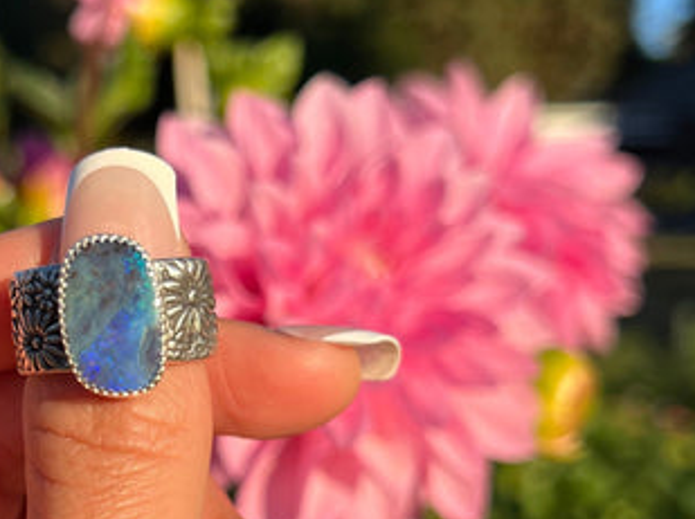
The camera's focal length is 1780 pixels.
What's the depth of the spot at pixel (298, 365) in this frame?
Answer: Around 22.4 cm.
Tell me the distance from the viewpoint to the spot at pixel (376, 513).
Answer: Around 28.2 cm.
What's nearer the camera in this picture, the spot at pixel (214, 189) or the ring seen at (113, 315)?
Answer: The ring seen at (113, 315).
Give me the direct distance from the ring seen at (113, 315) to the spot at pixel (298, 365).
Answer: Around 3.4 cm.
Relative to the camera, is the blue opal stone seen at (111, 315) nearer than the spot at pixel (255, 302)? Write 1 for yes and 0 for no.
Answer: 1
